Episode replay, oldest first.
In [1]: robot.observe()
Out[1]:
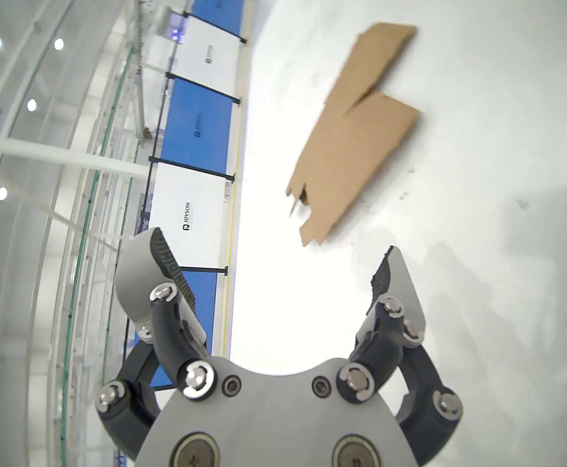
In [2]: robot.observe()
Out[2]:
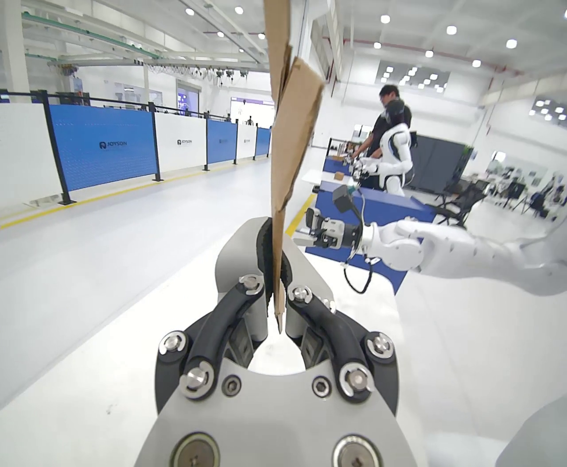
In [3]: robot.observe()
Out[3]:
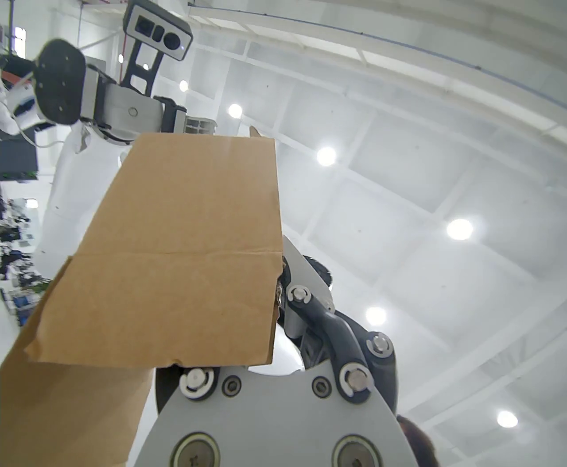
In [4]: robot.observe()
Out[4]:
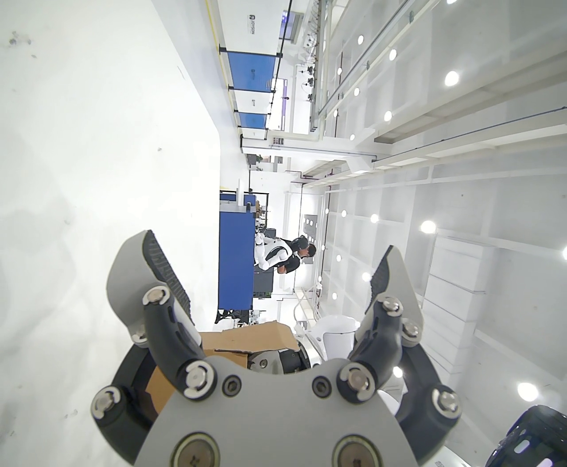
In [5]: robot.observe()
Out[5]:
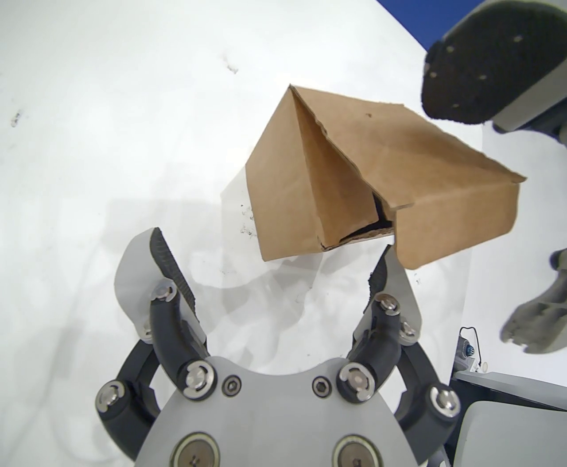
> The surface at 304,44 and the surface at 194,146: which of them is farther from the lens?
The surface at 304,44
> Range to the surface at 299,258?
Approx. 17 centimeters
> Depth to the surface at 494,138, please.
Approx. 192 centimeters
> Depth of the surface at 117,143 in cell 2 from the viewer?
Approx. 259 centimeters
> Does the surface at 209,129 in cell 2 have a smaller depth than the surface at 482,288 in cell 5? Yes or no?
No
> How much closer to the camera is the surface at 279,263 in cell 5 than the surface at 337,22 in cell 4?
524 centimeters
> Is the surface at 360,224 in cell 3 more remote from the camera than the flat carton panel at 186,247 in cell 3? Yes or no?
Yes
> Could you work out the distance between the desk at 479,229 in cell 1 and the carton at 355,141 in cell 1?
Approx. 13 centimeters
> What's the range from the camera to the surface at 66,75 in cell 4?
Approx. 11 centimeters
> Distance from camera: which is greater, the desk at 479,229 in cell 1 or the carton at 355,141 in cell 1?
The carton
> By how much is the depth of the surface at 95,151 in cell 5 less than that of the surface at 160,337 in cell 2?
27 centimeters
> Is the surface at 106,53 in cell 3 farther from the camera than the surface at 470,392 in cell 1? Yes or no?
Yes
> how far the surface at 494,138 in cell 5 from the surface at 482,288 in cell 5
Approx. 156 centimeters
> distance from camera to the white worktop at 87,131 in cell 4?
Approx. 14 centimeters
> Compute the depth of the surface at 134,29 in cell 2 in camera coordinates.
Approx. 455 centimeters
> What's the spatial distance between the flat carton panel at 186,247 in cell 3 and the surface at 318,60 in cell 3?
Approx. 587 centimeters
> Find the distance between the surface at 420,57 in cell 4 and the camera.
Approx. 410 centimeters
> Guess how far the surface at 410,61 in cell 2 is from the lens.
Approx. 517 centimeters
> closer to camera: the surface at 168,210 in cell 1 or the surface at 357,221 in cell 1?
The surface at 357,221 in cell 1
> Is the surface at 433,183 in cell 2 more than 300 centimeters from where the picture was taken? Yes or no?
Yes
